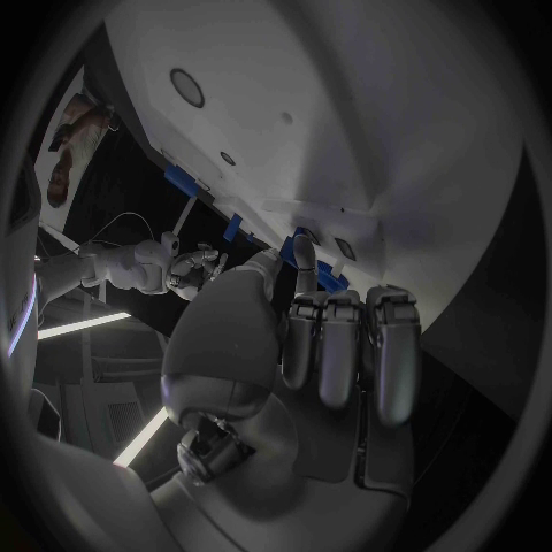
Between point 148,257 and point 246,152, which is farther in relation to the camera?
point 148,257

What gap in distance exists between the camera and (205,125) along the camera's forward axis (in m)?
0.074

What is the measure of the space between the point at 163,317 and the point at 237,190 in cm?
140.1

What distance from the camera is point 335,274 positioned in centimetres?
15.3

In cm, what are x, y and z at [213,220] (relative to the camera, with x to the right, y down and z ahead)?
(-49.7, -34.1, 109.9)

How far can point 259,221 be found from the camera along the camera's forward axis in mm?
224

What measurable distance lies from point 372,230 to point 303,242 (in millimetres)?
67

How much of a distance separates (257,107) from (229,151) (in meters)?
0.049

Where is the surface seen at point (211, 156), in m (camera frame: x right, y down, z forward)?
(-0.065, -0.092, 0.125)

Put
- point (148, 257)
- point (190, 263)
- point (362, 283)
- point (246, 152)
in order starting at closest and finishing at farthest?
point (246, 152) → point (362, 283) → point (148, 257) → point (190, 263)

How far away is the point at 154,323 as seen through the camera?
1099 mm

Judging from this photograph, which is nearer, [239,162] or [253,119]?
[253,119]

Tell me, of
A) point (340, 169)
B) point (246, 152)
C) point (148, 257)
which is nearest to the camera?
point (340, 169)

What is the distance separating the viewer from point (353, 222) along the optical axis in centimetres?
7.9

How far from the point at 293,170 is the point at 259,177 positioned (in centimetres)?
3.6

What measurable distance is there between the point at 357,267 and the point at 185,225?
119.8cm

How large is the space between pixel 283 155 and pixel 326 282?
0.174 m

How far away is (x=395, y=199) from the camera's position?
0.051 meters

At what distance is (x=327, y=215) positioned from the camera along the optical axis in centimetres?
9.3

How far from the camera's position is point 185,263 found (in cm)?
41.1

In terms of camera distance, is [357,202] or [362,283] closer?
[357,202]

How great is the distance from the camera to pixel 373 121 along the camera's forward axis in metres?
0.034

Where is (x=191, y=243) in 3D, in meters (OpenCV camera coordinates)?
(-0.642, -0.195, 1.036)
